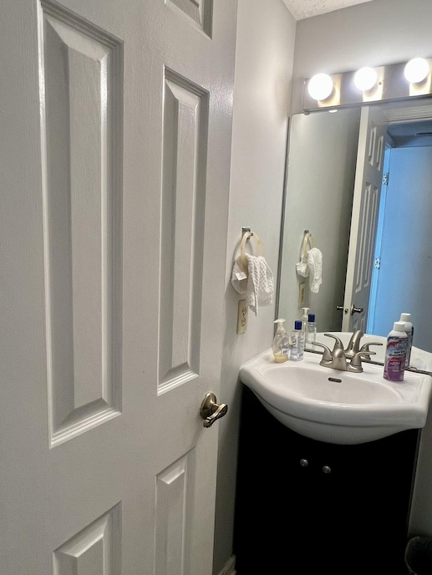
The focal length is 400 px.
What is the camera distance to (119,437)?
719 mm

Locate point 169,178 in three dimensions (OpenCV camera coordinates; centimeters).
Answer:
(-9, -21, 79)

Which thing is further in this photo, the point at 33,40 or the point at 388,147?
the point at 388,147

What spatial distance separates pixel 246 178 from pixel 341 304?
69 centimetres

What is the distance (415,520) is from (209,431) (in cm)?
121

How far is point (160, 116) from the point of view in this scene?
0.74m

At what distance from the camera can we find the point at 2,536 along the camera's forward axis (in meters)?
0.53

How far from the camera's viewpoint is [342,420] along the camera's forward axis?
125 cm

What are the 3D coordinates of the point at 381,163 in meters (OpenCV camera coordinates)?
(0.66, -0.49, 1.63)

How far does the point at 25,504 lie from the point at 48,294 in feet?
0.99

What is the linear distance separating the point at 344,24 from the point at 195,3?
1.07m

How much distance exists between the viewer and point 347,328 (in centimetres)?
172

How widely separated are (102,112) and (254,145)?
3.12 ft

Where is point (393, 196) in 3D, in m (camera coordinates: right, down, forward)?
(0.71, -0.36, 1.63)

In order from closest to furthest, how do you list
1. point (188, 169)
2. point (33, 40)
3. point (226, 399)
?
point (33, 40)
point (188, 169)
point (226, 399)

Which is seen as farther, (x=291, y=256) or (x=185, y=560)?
(x=291, y=256)

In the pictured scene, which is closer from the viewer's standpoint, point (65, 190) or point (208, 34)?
point (65, 190)

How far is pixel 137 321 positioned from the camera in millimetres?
732

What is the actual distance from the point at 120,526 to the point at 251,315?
0.98m

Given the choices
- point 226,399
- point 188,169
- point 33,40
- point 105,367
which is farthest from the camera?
point 226,399

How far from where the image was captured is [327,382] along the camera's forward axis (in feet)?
5.12

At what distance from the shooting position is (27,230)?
533 millimetres

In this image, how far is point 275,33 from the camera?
155 cm
